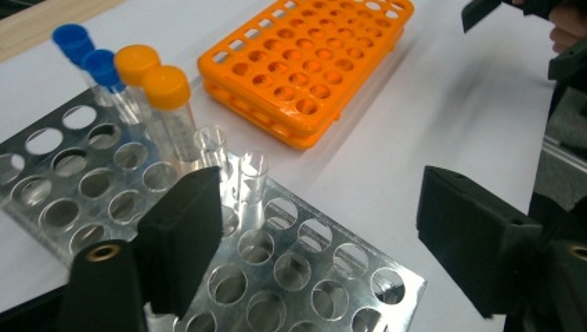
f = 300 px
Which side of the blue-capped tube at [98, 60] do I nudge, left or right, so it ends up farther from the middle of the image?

Right

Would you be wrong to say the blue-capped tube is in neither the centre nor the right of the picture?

No

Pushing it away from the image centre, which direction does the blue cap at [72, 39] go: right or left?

Left

